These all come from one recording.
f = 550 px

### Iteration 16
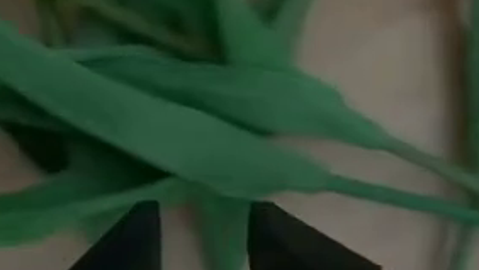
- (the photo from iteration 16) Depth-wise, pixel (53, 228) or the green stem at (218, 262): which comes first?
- pixel (53, 228)

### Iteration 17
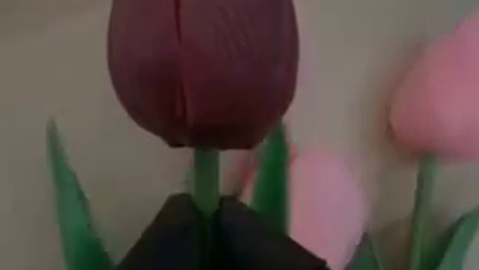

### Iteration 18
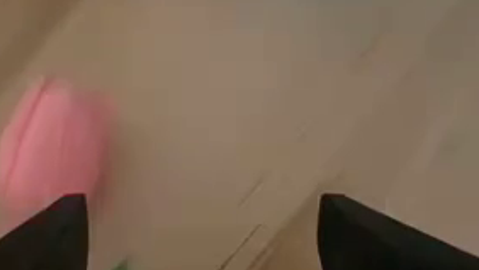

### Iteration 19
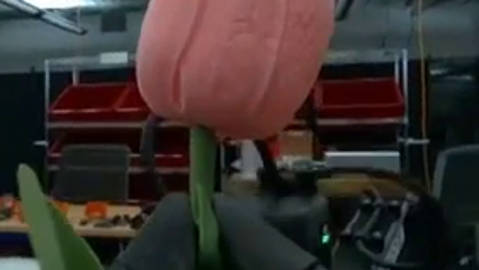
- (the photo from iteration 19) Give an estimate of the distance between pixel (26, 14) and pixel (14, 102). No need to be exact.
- 1193 mm
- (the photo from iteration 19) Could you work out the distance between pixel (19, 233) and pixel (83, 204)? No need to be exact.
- 400 mm
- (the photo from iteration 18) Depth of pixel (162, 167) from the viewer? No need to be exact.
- 192 mm
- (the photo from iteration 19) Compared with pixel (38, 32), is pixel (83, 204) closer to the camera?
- yes
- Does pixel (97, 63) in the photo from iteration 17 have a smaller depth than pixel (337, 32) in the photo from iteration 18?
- yes
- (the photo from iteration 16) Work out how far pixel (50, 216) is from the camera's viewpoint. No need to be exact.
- 123 mm
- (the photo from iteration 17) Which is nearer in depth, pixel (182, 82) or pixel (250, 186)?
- pixel (182, 82)
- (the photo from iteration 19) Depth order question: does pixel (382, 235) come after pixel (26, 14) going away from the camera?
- no
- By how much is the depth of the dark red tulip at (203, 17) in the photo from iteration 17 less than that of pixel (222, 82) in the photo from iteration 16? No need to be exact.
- 40 mm
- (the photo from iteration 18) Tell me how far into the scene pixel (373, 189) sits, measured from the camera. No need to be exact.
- 192 mm
